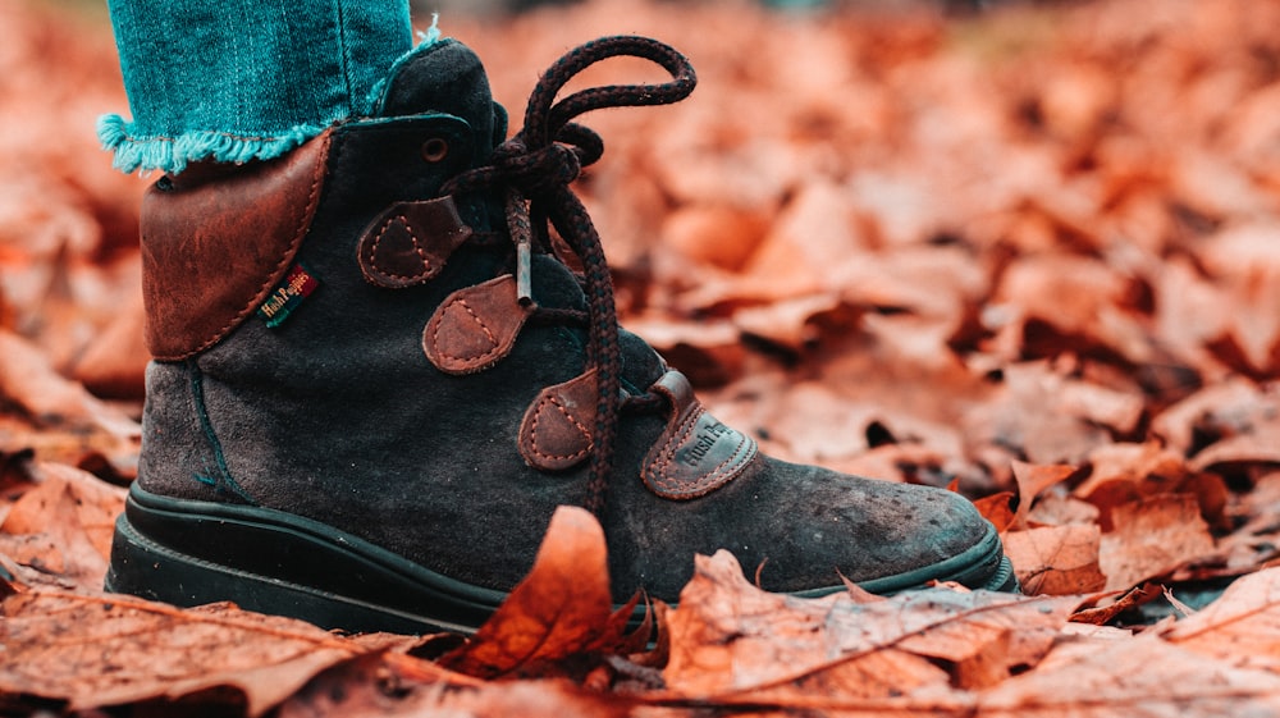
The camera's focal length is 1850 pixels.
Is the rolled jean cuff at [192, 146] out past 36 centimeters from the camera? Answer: Yes
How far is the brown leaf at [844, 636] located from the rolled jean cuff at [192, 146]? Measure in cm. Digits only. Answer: 24.3
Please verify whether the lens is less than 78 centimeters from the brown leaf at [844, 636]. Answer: Yes
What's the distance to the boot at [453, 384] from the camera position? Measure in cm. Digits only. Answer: 57.0
